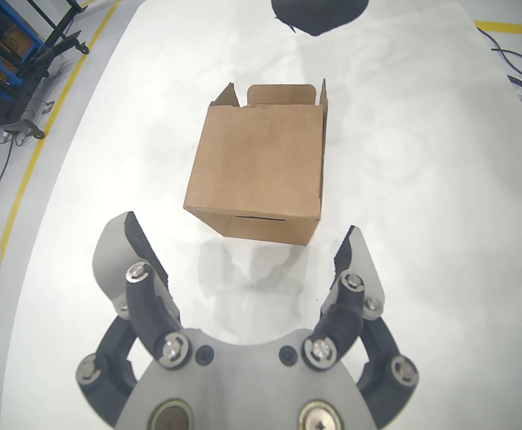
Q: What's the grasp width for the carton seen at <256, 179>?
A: 79mm.
